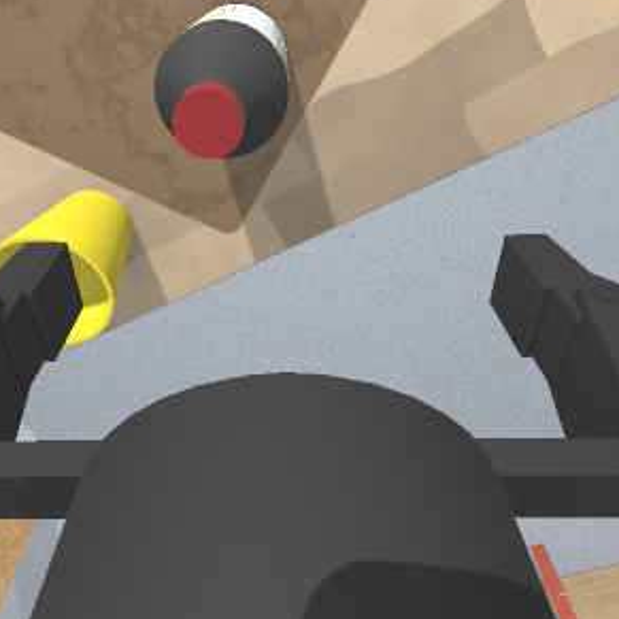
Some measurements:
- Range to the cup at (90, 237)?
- 32.9 cm.
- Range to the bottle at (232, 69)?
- 20.9 cm.
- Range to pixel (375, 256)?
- 121.1 cm.
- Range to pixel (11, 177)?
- 37.8 cm.
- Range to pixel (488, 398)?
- 152.2 cm.
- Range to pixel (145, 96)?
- 34.3 cm.
